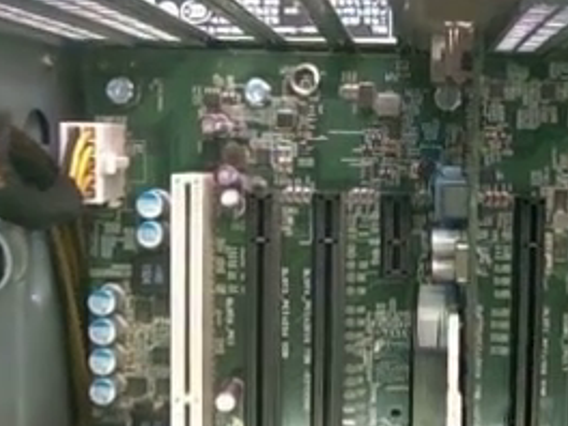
[INFO] sensor-to-point (3, 196) distance: 21 centimeters
[INFO] point (287, 289) or point (194, 29) farther away: Point (287, 289)
[INFO] point (205, 69) depth estimate: 27 centimeters
[INFO] d(point (205, 69), point (194, 29)): 4 centimeters
[INFO] point (153, 78) depth from viewpoint: 27 centimeters
[INFO] point (534, 97) camera distance: 25 centimeters
[INFO] range to point (250, 226): 26 centimeters
